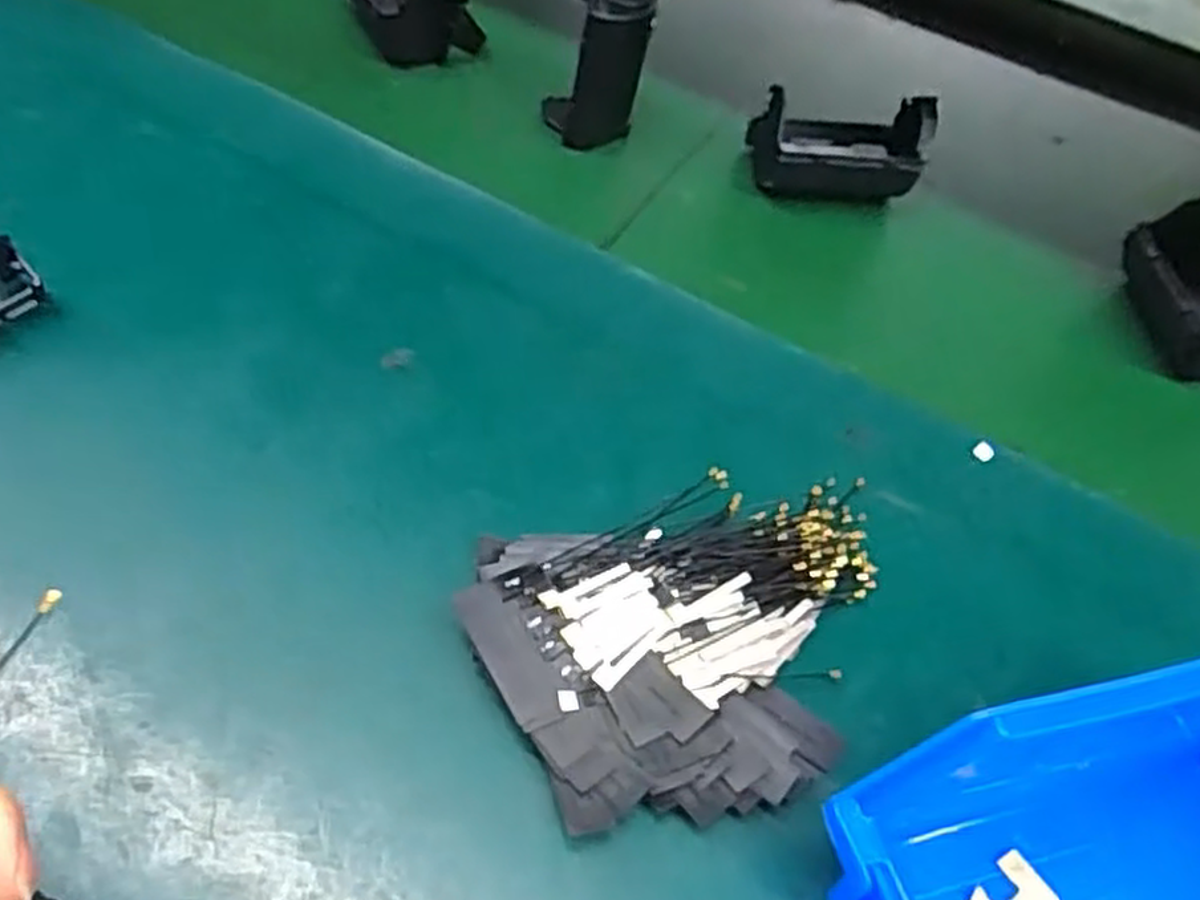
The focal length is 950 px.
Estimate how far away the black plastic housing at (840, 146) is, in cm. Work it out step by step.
Edge pixels: (744, 139), (927, 151)
Real span ~ 8.1 cm
Apparent span = sqrt((927 - 744)**2 + (151 - 139)**2) = 183 px
Distance = focal length * real span / apparent span = 950 * 8.1 / 183 = 42.0 cm
